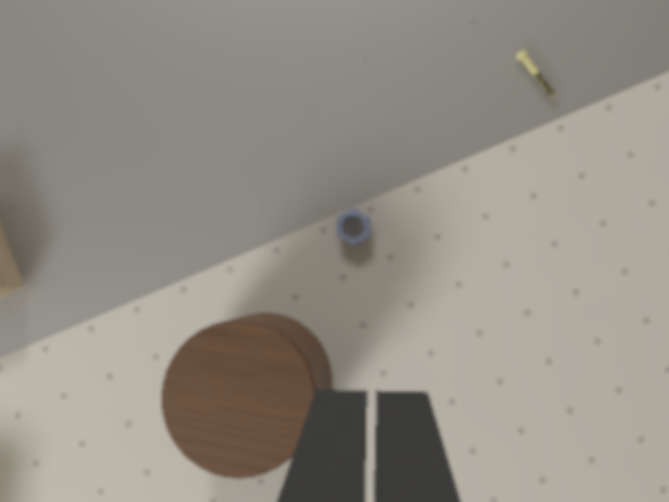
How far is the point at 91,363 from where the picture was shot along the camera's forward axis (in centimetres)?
37.3

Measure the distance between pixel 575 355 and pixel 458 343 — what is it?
0.150 ft

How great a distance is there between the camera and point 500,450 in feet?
1.166

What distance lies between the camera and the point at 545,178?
0.356m

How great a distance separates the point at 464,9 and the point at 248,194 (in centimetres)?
11.5

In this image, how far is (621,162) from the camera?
1.157ft

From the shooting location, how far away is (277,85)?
368 mm

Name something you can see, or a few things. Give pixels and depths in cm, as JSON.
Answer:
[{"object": "cylinder", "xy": [242, 394], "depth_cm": 31.2}, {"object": "bolt", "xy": [534, 71], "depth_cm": 35.4}, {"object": "nut", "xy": [341, 226], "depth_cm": 35.7}]

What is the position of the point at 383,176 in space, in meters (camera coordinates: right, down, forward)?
(0.020, -0.030, 0.363)

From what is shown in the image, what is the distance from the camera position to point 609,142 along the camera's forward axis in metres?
0.353

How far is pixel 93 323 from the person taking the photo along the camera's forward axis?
37.3 centimetres

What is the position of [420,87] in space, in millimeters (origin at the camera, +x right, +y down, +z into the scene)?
(35, -66, 362)

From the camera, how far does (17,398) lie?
0.376 meters
